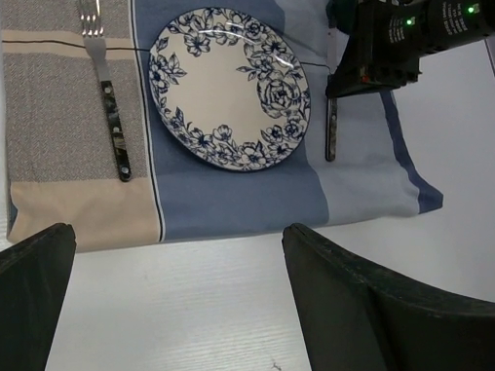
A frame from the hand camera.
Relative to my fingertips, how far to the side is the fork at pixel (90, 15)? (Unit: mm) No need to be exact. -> Left by 112 mm
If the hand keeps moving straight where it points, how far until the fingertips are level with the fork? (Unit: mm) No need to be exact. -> 348 mm
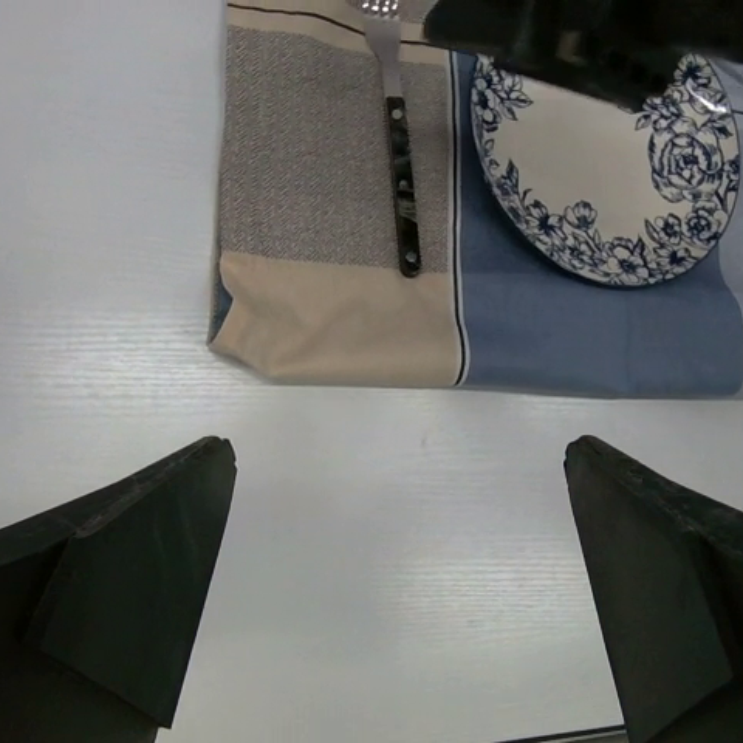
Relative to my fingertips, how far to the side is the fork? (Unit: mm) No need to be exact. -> Left by 19 mm
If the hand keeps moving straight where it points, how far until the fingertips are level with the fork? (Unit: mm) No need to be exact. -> 338 mm
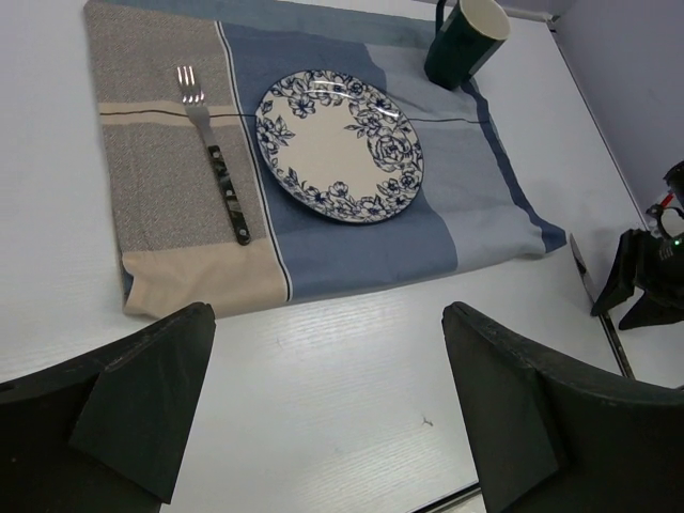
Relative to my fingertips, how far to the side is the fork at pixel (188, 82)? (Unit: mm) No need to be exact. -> Left by 169 mm
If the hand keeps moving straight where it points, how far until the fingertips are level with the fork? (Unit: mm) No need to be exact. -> 370 mm
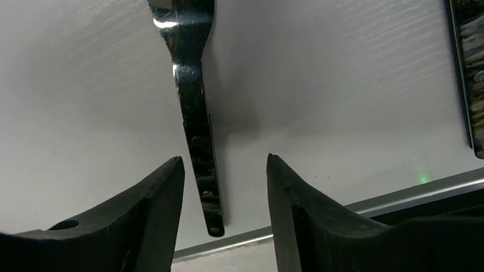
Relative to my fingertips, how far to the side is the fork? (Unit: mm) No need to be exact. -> Left by 15 mm
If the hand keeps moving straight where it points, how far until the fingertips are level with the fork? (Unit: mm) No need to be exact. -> 27 mm
